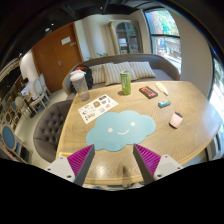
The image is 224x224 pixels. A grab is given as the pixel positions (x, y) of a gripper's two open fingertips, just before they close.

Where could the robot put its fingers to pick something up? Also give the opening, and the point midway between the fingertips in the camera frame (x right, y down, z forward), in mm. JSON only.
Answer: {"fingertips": [[160, 101], [167, 108]], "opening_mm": 68, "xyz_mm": [292, -39, 432]}

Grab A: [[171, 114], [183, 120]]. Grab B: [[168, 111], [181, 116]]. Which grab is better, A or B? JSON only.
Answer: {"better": "A", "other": "slips"}

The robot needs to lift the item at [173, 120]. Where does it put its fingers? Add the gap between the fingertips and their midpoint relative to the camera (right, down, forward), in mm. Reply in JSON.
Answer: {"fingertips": [[170, 116], [181, 124]], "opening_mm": 77, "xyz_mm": [311, 43, 340]}

